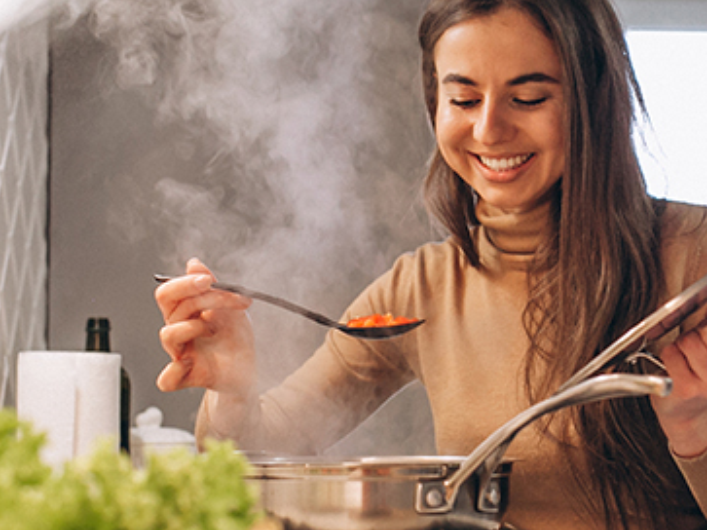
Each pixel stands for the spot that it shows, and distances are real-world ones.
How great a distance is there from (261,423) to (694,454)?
686 millimetres

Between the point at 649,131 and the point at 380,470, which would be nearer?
the point at 380,470

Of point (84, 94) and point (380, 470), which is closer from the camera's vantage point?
point (380, 470)

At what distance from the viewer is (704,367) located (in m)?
1.08

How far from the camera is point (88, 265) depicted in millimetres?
2124

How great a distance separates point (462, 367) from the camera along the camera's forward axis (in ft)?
5.49

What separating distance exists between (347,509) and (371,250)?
1.22 meters

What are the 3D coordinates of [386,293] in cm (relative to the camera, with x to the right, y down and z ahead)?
(6, 5, 185)

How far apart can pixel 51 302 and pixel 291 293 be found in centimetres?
47

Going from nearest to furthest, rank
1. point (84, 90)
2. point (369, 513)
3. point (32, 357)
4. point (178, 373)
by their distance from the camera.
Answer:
1. point (369, 513)
2. point (32, 357)
3. point (178, 373)
4. point (84, 90)

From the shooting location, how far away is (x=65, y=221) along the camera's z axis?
6.96 ft

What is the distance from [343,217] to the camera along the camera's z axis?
213cm

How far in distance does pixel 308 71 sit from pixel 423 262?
1.64 feet

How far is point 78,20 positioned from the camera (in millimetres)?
2026

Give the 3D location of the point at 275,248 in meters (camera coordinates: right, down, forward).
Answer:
(-0.15, -0.03, 2.11)

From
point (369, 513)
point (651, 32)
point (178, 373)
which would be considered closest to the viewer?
point (369, 513)

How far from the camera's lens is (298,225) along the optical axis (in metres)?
2.12

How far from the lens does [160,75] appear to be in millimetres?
2086

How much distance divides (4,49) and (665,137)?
2.48m

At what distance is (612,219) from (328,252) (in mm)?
713

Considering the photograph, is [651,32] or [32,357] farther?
[651,32]

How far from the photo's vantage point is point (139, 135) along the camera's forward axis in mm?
2106

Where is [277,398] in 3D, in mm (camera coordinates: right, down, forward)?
(-123, 215, 1754)
